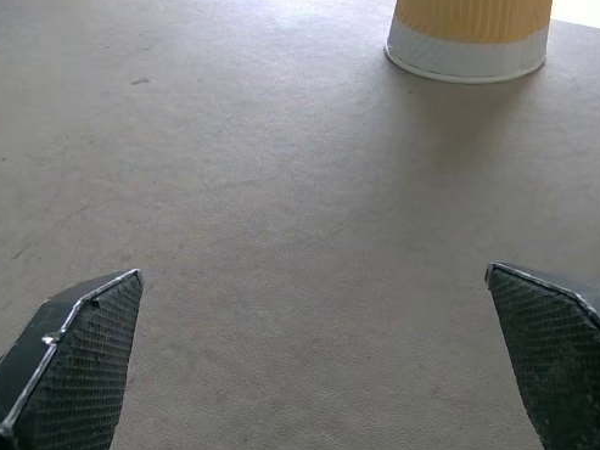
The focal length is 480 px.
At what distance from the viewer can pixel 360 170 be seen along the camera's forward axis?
20.6 centimetres

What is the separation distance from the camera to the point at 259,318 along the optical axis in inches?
6.20

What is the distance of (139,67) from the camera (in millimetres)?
281

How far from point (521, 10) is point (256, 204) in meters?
0.151

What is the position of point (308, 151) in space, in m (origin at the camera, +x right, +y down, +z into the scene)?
(0.004, -0.032, 0.217)

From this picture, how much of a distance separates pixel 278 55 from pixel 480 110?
11.7 centimetres

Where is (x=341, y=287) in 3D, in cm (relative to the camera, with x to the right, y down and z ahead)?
(1.4, 2.1, 16.5)

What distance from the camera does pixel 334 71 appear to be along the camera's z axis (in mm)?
266

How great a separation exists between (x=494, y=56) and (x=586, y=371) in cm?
20.2

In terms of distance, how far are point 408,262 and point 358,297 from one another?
23 millimetres

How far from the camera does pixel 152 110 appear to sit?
0.812 ft

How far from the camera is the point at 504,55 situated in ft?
0.786

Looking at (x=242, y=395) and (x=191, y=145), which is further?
(x=191, y=145)

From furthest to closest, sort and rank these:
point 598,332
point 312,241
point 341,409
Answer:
point 312,241 → point 341,409 → point 598,332

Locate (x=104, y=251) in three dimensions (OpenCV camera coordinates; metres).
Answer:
(-0.074, 0.010, 0.179)

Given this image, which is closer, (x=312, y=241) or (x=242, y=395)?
(x=242, y=395)

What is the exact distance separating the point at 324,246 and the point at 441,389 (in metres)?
0.063

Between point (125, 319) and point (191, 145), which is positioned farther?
point (191, 145)

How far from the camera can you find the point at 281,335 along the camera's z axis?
153 millimetres

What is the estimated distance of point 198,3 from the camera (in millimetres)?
345

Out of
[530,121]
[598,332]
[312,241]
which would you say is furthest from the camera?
[530,121]

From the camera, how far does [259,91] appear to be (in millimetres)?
254

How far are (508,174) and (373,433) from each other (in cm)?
12.1
